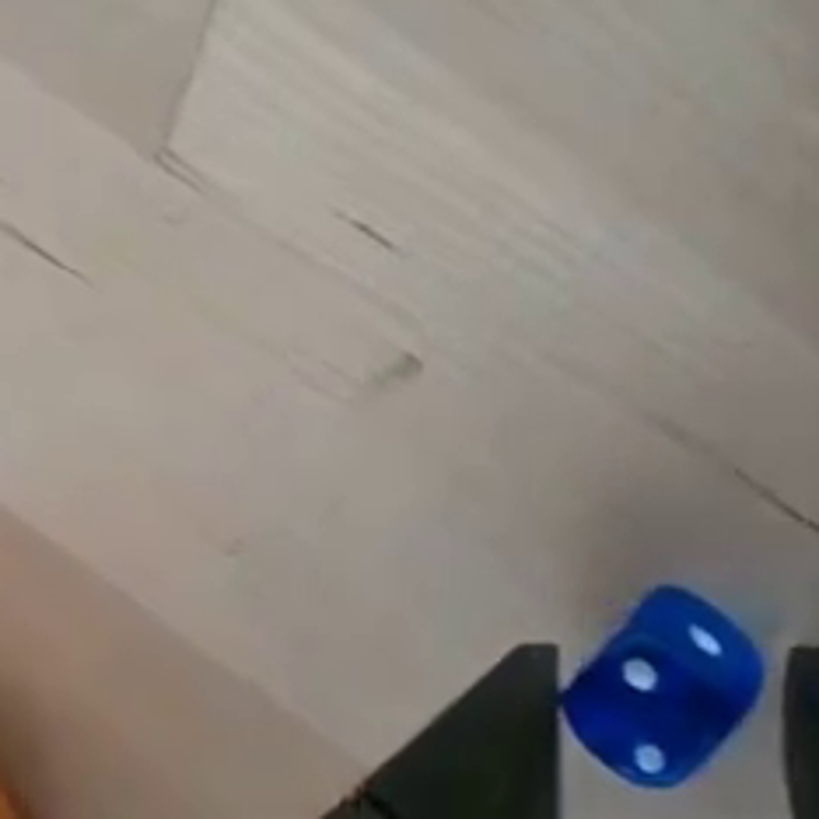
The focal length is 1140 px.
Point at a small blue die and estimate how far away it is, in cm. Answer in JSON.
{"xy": [666, 687], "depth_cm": 10.2}
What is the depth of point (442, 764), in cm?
7.8
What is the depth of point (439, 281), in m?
0.106
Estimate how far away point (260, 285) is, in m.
0.113
